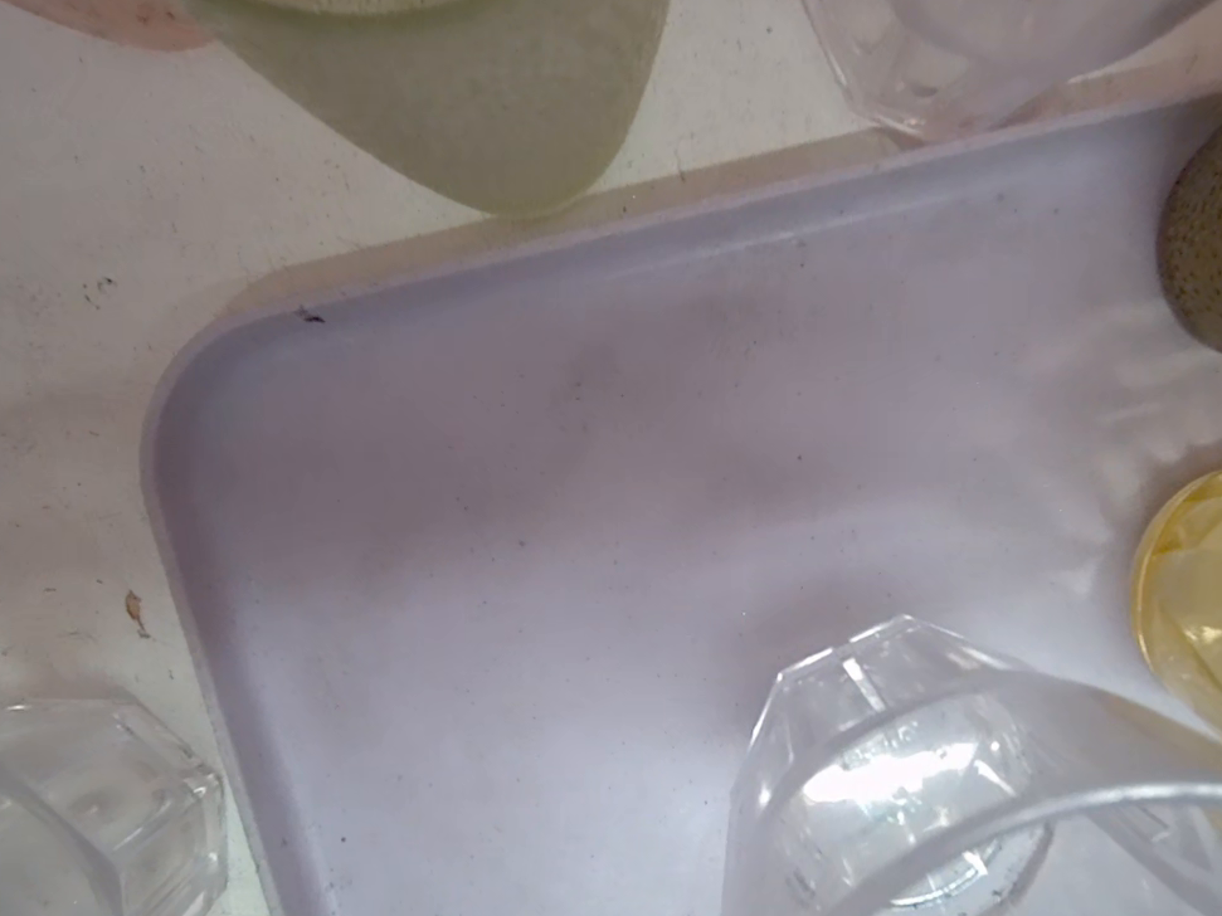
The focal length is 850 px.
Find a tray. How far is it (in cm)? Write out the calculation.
Location: (543, 485)
Opposite edges: (281, 915), (1171, 108)
Span in pixels = sqrt((1171 - 281)^2 + (915 - 108)^2) = 1201 px
True span ≈ 27.9 cm
Depth = focal length * true span / span in pixels = 850 * 27.9 / 1201 = 19.7 cm
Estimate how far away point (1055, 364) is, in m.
0.207
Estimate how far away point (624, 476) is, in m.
0.202
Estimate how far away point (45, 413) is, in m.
0.193
